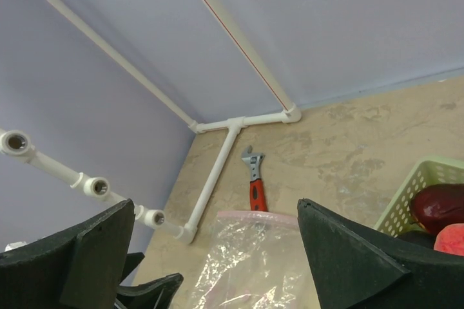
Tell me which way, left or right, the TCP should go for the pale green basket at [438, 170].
right
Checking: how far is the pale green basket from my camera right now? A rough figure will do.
approx. 0.40 meters
